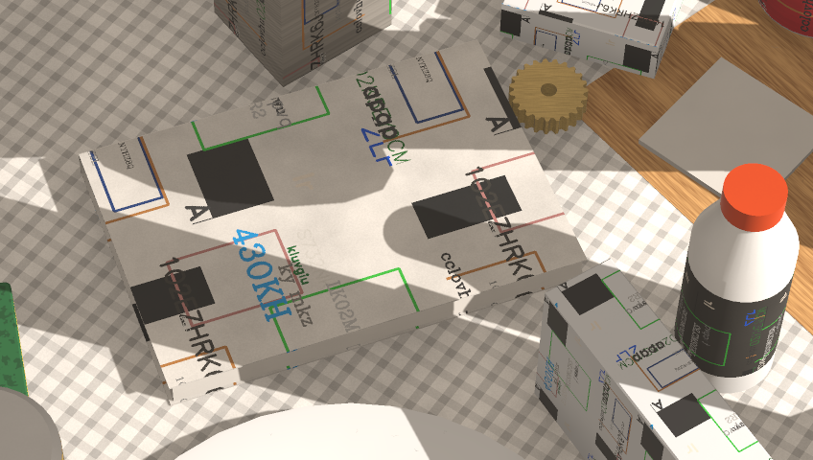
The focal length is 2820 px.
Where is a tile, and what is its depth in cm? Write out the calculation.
Pixel: (731, 128)
Edges: (679, 98), (791, 173)
Apparent size = sqrt((791 - 679)^2 + (173 - 98)^2) = 135 px
True size: about 7.3 cm
Distance from the camera = focal length * true size / apparent size = 2820 * 7.3 / 135 = 152.5 cm
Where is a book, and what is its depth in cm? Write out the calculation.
Pixel: (328, 219)
Edges: (123, 280), (533, 153)
Apparent size = sqrt((533 - 123)^2 + (280 - 153)^2) = 429 px
True size: about 22.3 cm
Distance from the camera = focal length * true size / apparent size = 2820 * 22.3 / 429 = 146.6 cm
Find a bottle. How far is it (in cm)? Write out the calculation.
Pixel: (738, 279)
Edges: (685, 267), (790, 288)
Apparent size = sqrt((790 - 685)^2 + (288 - 267)^2) = 107 px
True size: about 5.1 cm
Distance from the camera = focal length * true size / apparent size = 2820 * 5.1 / 107 = 134.4 cm
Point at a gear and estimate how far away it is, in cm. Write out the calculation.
Pixel: (547, 96)
Edges: (509, 93), (587, 100)
Apparent size = sqrt((587 - 509)^2 + (100 - 93)^2) = 78 px
True size: about 4.1 cm
Distance from the camera = focal length * true size / apparent size = 2820 * 4.1 / 78 = 148.2 cm
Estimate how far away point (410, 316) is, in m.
1.42
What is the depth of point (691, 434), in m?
1.28
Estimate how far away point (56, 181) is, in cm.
147.2
